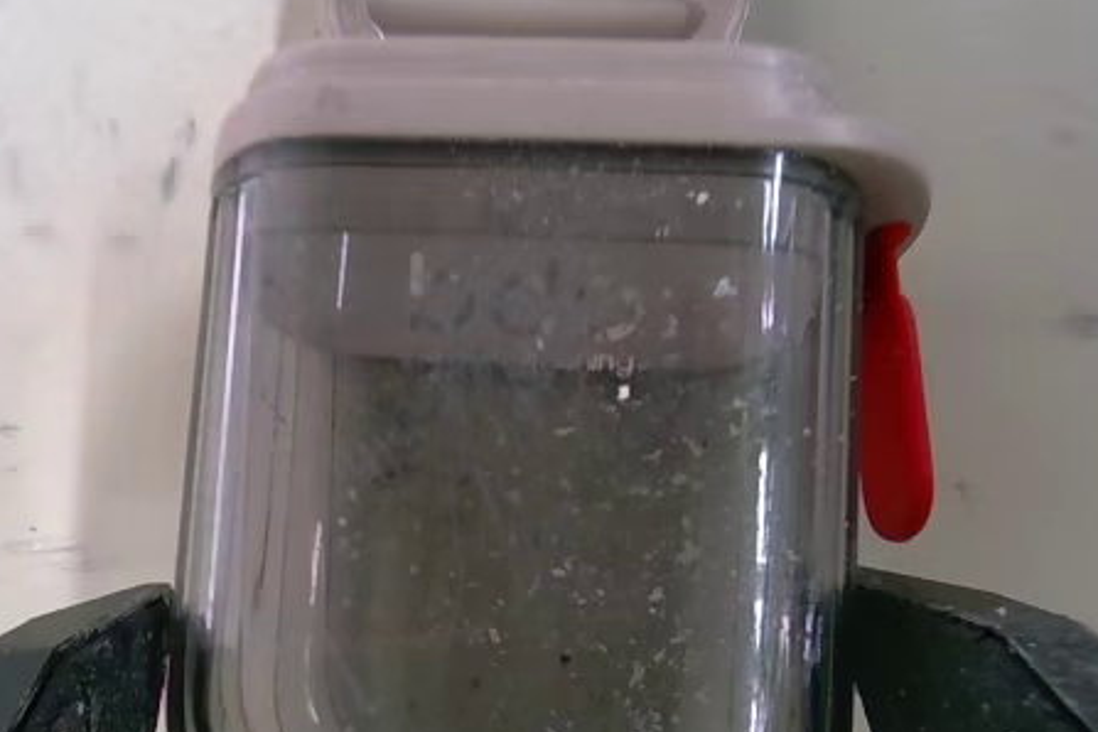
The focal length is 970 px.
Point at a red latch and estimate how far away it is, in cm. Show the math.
Position in the image: (887, 416)
Edge pixels: (897, 224), (897, 541)
Size in the image = 541 − 224 = 317 px
Real size ≈ 3.1 cm
Distance from the camera = focal length × real size / size in the image = 970 × 3.1 / 317 = 9.5 cm
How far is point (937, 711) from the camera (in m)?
0.083
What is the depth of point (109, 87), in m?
0.138
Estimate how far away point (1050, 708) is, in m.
0.066
